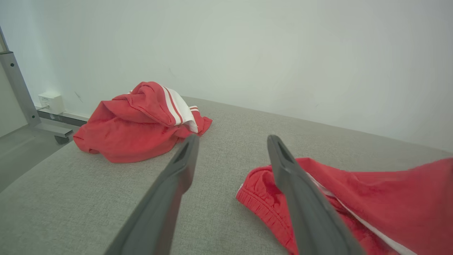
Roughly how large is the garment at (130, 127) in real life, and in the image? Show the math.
Physical span ≈ 17.7 cm
Edges: (83, 150), (185, 102)
Span in pixels = √((185 − 83)² + (150 − 102)²) = 113 px
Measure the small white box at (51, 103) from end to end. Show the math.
Physical span ≈ 10.9 cm
Edges: (48, 91), (55, 114)
Span in pixels = √((55 − 48)² + (114 − 91)²) = 24 px
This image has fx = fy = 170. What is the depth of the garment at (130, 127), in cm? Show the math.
Distance = focal length × physical span ÷ span in pixels = 170 × 17.7 ÷ 113 = 26.6 cm
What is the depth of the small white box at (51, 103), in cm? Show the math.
Distance = focal length × physical span ÷ span in pixels = 170 × 10.9 ÷ 24 = 77.2 cm
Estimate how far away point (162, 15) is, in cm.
58.7
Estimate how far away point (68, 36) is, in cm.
66.6
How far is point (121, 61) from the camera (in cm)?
68.2
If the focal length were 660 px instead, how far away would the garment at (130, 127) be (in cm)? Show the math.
Distance = focal length × physical span ÷ span in pixels = 660 × 17.7 ÷ 113 = 103.4 cm
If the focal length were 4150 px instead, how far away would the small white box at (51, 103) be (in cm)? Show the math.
Distance = focal length × physical span ÷ span in pixels = 4150 × 10.9 ÷ 24 = 1884.8 cm
